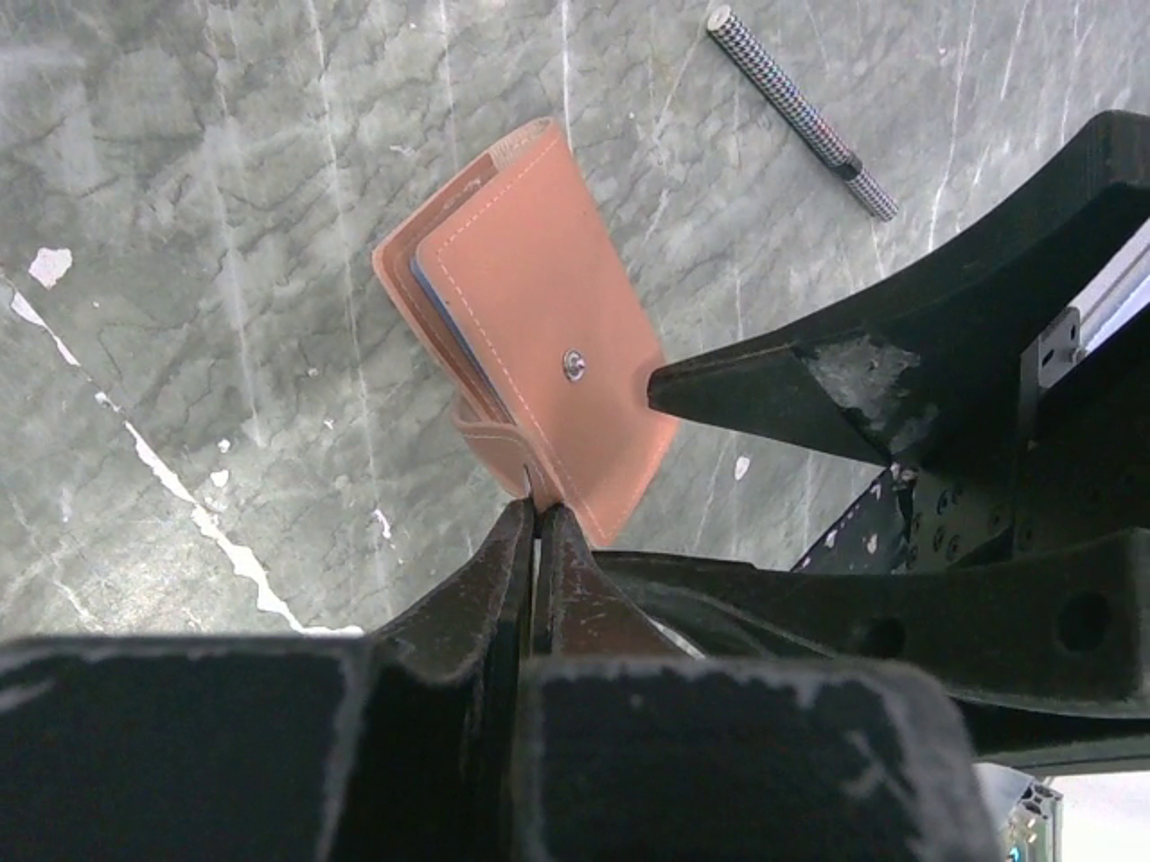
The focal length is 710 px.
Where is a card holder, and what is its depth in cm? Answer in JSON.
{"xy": [505, 277], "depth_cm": 17.3}
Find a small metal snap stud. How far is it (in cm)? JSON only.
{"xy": [572, 360], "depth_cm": 19.3}
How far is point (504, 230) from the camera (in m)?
0.173
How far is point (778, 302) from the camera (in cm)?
29.0
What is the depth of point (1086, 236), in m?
0.122
